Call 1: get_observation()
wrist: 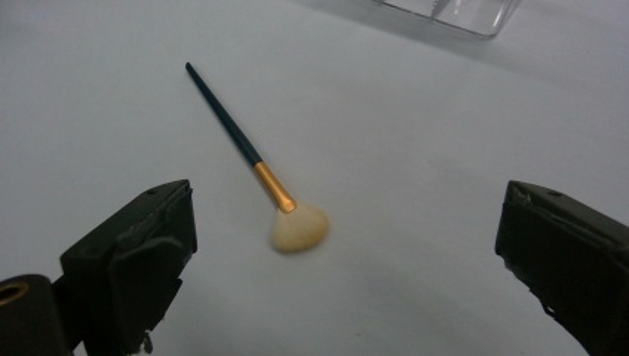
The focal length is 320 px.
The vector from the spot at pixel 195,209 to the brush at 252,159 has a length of 4.4 cm.
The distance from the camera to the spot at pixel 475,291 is 14.6 cm.
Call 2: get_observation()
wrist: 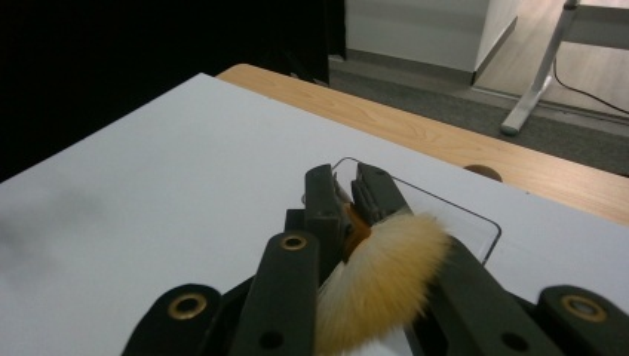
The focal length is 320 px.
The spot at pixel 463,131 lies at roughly 46.9 cm from the camera.
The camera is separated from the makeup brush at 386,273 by 6.8 cm.
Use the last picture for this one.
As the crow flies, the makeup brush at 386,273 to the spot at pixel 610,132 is 181.2 cm.
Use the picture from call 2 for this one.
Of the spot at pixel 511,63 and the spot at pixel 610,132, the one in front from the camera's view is the spot at pixel 610,132.
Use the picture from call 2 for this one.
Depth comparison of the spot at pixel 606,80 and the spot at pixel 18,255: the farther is the spot at pixel 606,80.
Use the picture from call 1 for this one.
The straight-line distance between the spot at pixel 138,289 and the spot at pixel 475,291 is 13.9 cm.
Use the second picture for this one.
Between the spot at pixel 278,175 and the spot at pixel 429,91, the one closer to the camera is the spot at pixel 278,175.
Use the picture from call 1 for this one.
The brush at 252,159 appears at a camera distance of 19.2 cm.
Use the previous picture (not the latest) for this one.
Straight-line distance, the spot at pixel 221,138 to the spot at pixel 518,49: 19.9 cm.
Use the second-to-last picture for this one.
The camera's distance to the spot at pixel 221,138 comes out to 20.6 cm.
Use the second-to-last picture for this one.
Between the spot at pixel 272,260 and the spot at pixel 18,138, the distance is 21.5 cm.
